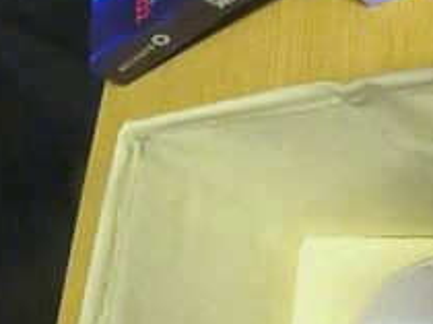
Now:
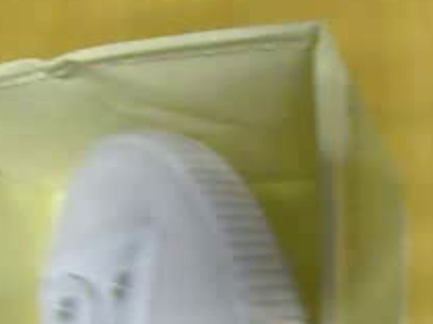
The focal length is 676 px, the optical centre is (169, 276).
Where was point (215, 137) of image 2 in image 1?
out of view
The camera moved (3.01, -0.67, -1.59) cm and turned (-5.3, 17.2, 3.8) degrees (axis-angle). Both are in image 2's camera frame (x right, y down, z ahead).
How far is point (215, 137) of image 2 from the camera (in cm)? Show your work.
Same point in image 1: out of view, so can't triangulate
Depth ≈ 26.8 cm
